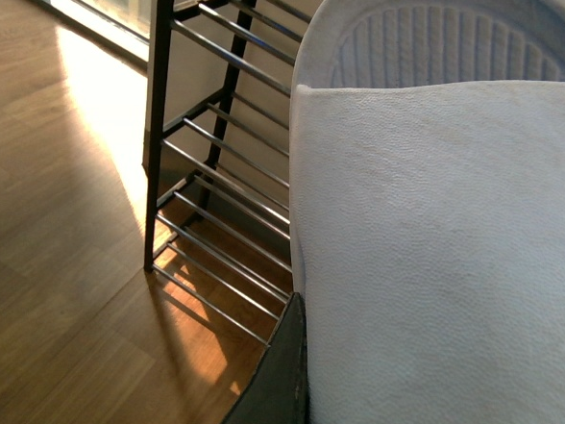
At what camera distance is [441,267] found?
2.54 inches

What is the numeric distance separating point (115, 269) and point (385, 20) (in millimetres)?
715

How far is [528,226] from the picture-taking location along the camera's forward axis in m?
0.066

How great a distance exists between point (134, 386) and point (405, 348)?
0.651 m

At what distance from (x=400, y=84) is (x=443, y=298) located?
0.081 m

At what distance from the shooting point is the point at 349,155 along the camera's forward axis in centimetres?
7.9

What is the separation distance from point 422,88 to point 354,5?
0.047 meters

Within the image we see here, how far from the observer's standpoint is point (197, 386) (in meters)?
0.625

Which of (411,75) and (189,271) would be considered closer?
(411,75)

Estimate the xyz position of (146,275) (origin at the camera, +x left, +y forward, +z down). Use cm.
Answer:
(26.0, 72.9, 12.2)

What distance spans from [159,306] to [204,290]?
86mm

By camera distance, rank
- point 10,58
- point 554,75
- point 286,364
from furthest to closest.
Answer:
1. point 10,58
2. point 554,75
3. point 286,364

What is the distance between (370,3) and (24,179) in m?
0.890

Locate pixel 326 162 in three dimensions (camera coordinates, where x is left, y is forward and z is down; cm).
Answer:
(-0.9, 8.2, -1.1)

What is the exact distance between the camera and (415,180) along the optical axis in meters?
0.072

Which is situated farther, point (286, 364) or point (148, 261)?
point (148, 261)

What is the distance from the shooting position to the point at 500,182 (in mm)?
71

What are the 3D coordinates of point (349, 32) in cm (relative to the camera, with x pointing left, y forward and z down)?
(-2.0, 11.6, -5.4)

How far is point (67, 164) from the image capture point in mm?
857

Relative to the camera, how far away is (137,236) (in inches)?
30.84

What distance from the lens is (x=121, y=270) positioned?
2.370 ft

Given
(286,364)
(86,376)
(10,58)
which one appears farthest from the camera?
(10,58)

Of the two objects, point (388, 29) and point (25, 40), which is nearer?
point (388, 29)
